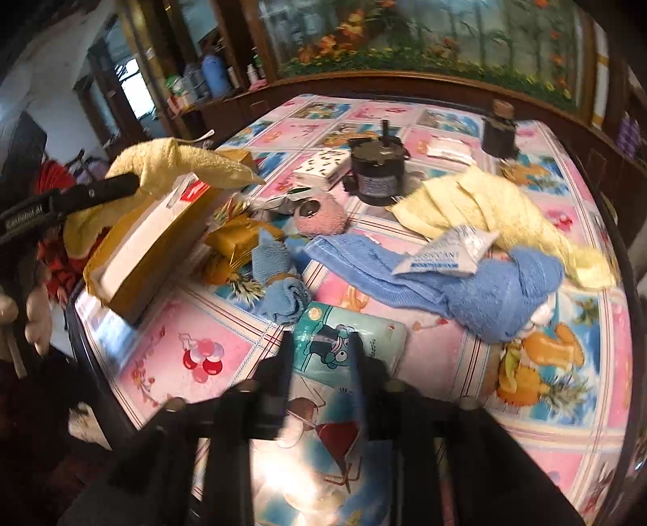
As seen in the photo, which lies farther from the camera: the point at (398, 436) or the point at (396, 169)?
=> the point at (396, 169)
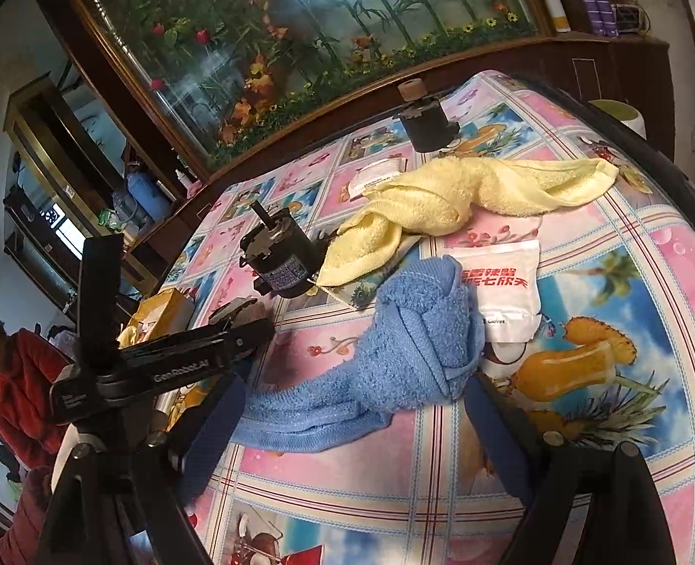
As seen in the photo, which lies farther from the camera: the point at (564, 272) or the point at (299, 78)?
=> the point at (299, 78)
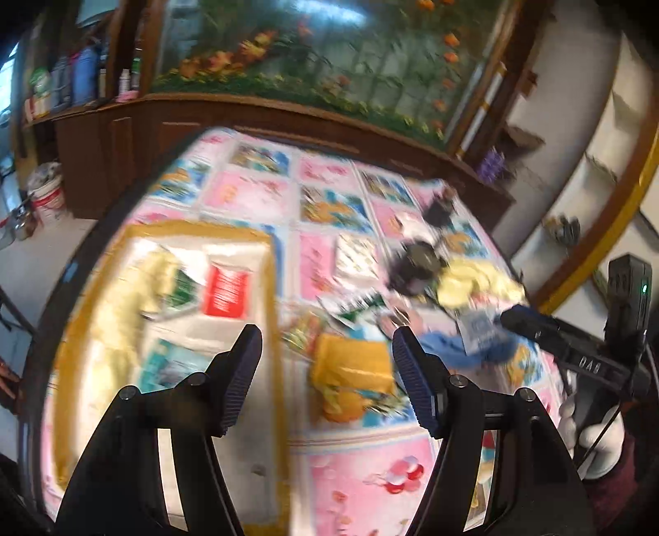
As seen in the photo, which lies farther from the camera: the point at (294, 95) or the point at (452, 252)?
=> the point at (294, 95)
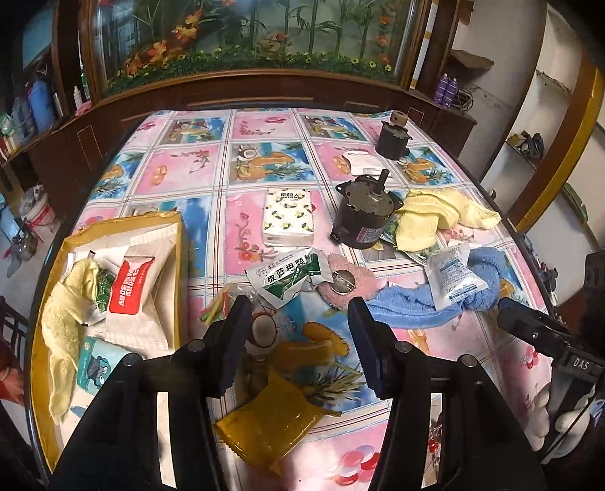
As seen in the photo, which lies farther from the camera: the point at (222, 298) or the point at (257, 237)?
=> the point at (257, 237)
